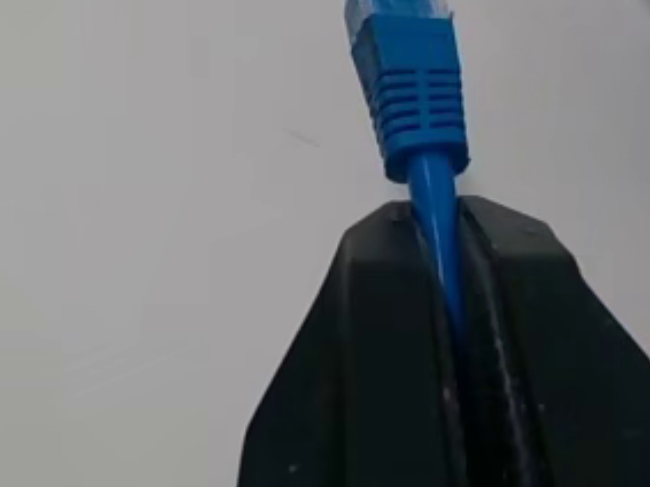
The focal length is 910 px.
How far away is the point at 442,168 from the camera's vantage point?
0.316ft

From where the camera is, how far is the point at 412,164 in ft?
0.320

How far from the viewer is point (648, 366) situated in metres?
0.068

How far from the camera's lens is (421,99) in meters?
0.100

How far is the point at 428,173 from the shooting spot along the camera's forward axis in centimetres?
9.5

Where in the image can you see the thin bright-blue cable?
(403, 67)

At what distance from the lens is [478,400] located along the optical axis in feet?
0.241

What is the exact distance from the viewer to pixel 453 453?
6.2 centimetres

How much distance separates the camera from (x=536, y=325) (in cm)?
7.0
